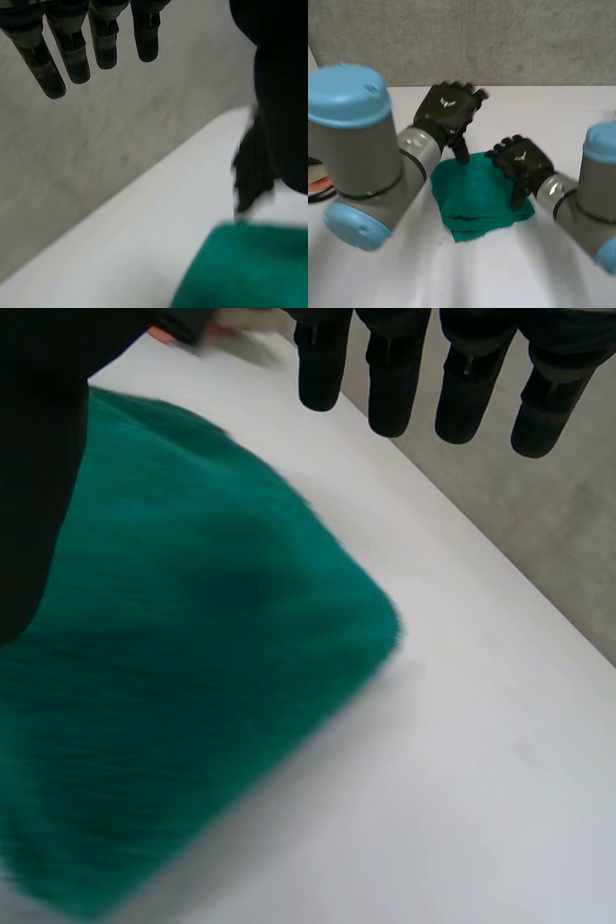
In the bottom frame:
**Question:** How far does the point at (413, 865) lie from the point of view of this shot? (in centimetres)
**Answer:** 20.2 centimetres

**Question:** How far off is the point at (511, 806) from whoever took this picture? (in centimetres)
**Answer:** 26.5 centimetres

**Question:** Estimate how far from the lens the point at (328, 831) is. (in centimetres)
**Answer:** 19.1 centimetres

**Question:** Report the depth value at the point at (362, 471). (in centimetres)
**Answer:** 53.6 centimetres

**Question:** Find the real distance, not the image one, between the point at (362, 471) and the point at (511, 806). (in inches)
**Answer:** 14.7 inches

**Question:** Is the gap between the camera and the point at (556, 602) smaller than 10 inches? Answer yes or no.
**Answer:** No

